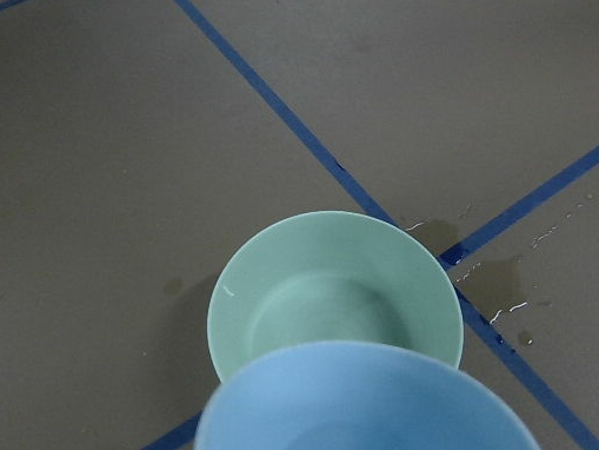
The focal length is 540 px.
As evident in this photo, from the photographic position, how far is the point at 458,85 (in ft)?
1.303

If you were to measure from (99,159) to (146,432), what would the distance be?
0.616 ft

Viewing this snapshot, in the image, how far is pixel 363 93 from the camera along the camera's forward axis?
0.396 meters

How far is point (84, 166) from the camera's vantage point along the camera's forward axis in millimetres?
366

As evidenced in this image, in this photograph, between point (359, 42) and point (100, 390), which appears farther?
point (359, 42)

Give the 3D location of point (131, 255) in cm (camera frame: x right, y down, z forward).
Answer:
(-10.2, 1.8, 32.8)

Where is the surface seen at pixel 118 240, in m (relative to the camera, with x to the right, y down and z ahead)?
(-0.112, 0.010, 0.334)

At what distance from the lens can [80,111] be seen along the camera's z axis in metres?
0.394

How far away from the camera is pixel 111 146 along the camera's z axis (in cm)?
37.5

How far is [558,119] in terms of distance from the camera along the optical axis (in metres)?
0.377

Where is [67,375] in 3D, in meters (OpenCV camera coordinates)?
(-0.125, 0.081, 0.289)

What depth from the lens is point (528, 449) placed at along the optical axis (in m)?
0.154

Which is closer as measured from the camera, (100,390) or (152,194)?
(100,390)

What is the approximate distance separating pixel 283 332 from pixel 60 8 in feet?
1.143

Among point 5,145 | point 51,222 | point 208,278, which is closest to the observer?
point 208,278

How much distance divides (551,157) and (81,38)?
0.364m

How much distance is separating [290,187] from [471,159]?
0.121m

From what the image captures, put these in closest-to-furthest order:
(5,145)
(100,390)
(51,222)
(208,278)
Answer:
(100,390) < (208,278) < (51,222) < (5,145)

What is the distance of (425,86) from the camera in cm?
39.8

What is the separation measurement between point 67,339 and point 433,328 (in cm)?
19.8

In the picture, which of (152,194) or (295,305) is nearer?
(295,305)

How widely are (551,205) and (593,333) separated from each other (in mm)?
85

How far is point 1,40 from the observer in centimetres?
43.9
